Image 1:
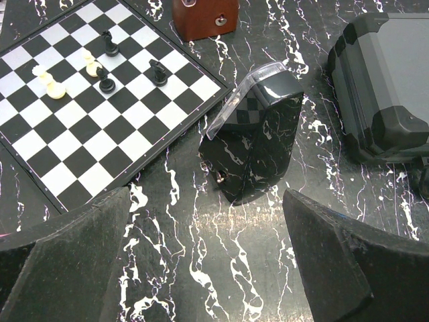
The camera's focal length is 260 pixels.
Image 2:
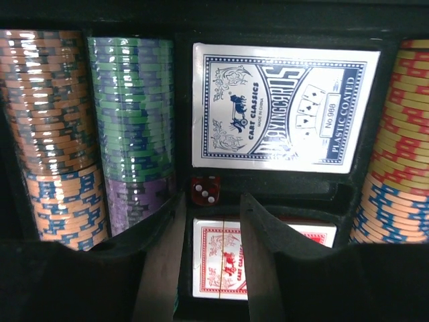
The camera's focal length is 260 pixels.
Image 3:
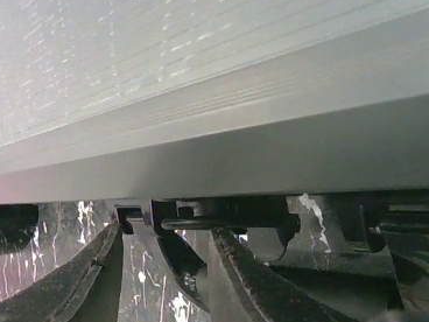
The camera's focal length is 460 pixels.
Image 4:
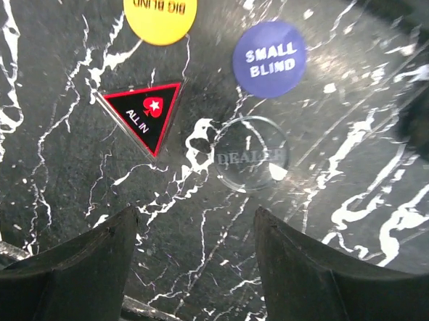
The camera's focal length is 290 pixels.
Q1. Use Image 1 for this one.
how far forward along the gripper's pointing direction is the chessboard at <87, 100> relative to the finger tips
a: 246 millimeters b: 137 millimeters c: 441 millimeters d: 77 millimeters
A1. a

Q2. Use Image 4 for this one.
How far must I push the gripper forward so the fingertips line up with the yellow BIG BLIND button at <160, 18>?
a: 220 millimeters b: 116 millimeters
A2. b

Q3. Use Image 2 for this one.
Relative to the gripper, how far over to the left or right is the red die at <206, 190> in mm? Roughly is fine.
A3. 4 millimeters to the left

